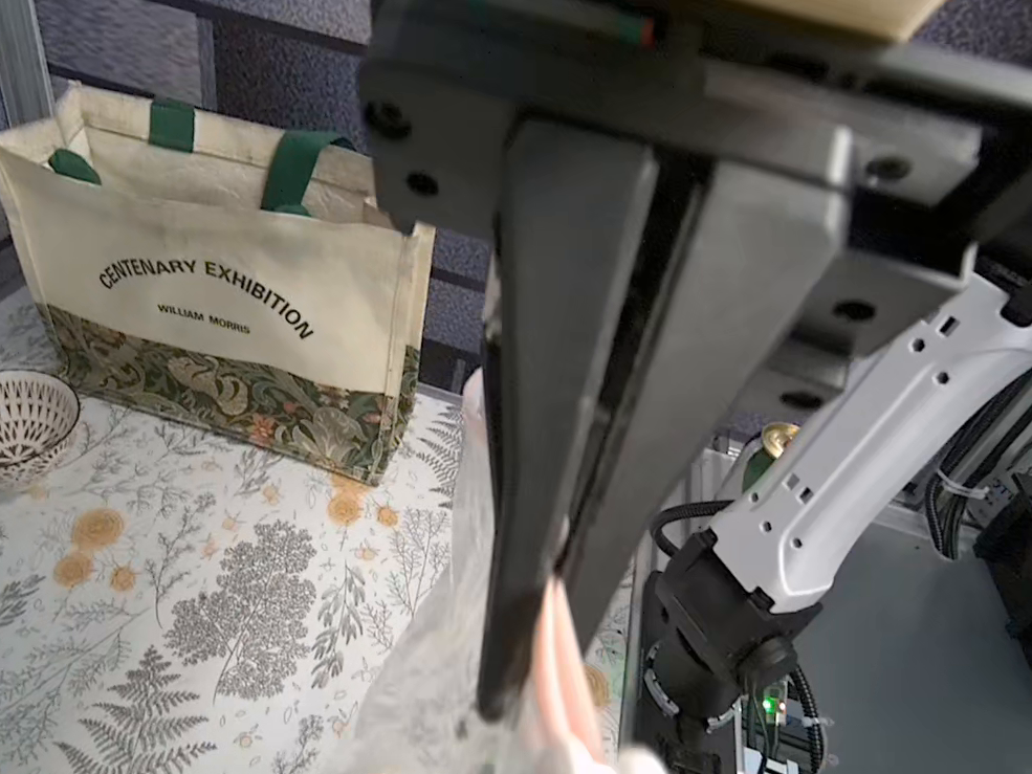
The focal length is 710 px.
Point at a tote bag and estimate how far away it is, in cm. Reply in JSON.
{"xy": [222, 295], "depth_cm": 57.2}
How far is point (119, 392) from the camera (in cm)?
67.8
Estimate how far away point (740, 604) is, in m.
0.43
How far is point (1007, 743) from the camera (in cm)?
54.9
